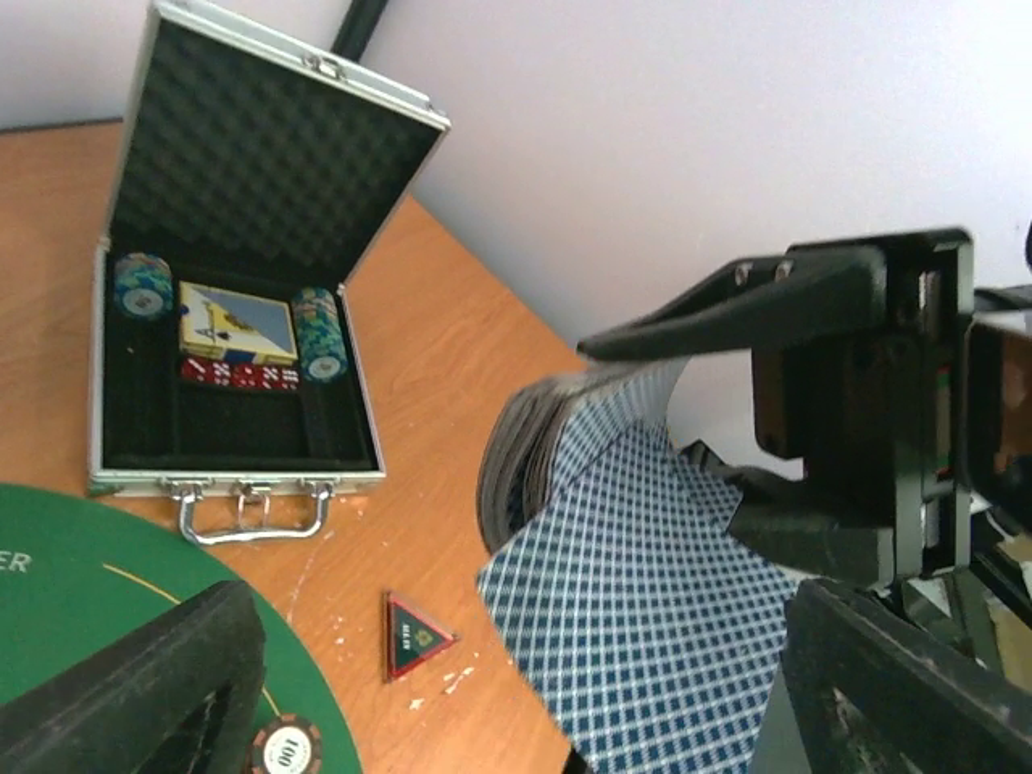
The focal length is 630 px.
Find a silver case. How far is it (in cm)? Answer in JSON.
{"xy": [244, 145], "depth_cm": 45.6}
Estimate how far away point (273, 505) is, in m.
0.477
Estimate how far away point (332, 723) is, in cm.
40.9
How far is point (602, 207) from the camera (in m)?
0.806
